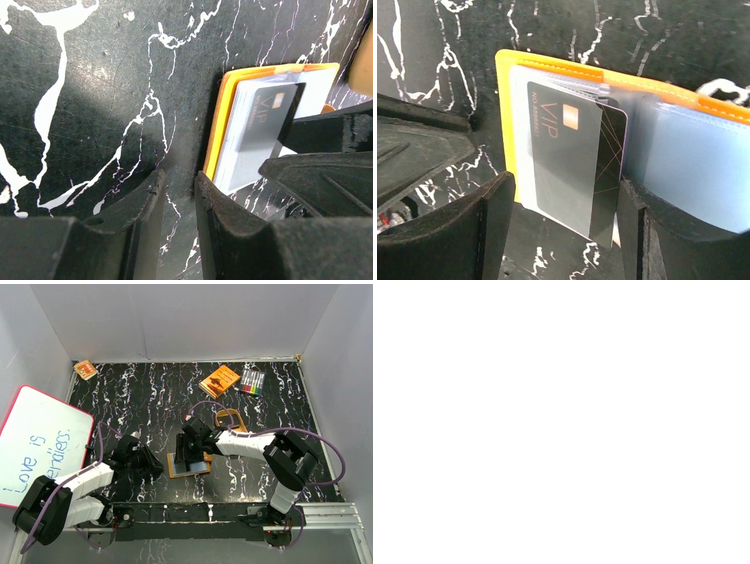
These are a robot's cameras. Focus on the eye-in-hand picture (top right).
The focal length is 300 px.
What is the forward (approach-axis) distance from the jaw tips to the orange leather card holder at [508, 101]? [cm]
3.9
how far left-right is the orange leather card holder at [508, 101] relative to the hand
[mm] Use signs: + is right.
-29
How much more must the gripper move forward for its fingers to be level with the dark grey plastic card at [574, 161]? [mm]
6
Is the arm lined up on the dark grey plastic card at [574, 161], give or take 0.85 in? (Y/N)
Y
